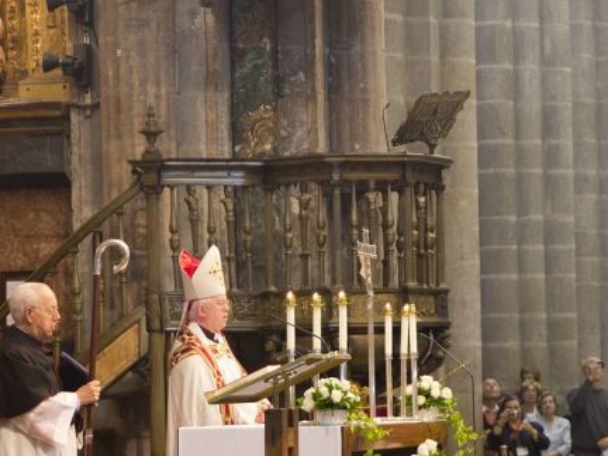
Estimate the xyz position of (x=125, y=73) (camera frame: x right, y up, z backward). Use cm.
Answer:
(-115, 100, -1409)

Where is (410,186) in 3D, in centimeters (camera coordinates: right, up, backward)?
(64, 25, -1299)

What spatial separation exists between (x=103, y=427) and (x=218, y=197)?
1665mm

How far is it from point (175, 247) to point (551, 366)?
28.4 ft

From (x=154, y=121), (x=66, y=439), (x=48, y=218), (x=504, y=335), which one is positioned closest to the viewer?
(x=66, y=439)

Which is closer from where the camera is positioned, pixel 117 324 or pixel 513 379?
pixel 117 324

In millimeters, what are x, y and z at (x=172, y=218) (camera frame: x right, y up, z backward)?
(-793, 55, -13144)

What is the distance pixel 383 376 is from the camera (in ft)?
43.9

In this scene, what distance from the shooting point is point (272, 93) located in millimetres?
14469

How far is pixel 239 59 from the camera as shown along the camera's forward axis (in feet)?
47.5

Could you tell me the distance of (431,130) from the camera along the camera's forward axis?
14.5m

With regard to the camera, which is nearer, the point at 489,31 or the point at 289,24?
the point at 289,24

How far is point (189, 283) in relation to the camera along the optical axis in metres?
10.5

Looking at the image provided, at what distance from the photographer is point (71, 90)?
584 inches

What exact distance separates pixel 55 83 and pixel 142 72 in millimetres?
1399

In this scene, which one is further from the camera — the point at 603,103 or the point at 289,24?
the point at 603,103

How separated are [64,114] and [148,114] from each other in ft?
6.64

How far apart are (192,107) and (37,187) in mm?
1635

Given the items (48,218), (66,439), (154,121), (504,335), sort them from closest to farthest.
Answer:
1. (66,439)
2. (154,121)
3. (48,218)
4. (504,335)

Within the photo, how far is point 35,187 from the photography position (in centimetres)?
1531

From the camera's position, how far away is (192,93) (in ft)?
46.8

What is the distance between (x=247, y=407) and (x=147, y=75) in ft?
13.3

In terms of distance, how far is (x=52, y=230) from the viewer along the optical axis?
15308mm
